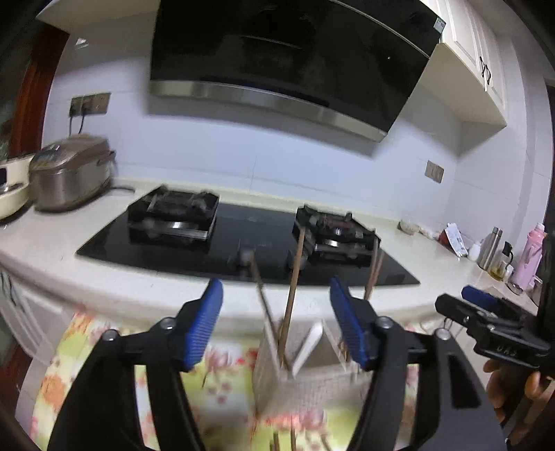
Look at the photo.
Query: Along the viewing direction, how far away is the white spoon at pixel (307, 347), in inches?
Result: 9 in
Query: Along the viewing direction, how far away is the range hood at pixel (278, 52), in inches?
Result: 19 in
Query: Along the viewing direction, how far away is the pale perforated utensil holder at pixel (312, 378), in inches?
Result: 6 in
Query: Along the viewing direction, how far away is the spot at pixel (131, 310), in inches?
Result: 10 in
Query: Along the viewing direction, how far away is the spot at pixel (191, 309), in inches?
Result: 4 in
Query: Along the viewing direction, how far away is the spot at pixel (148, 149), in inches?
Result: 27 in
